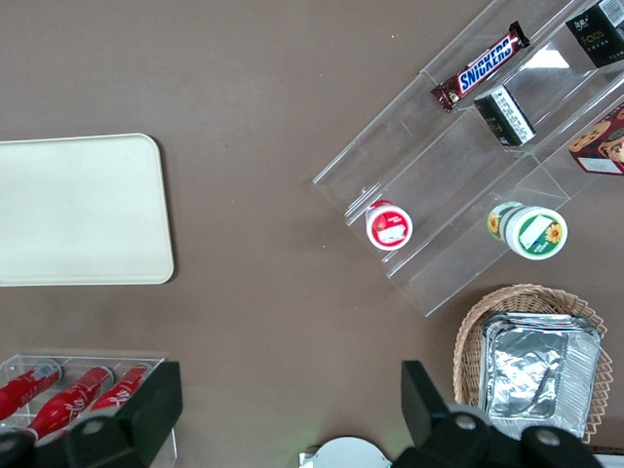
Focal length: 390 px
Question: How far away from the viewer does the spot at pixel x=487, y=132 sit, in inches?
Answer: Around 22.2 in.

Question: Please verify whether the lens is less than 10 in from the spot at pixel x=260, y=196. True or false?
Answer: false

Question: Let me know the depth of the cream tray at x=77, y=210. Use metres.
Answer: Roughly 0.642 m.

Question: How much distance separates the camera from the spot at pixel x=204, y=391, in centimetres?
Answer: 69.8 cm.

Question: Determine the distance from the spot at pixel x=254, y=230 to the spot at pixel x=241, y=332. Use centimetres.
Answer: Best guess: 18.4 cm.

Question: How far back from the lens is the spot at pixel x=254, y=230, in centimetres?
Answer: Roughly 62.3 cm.

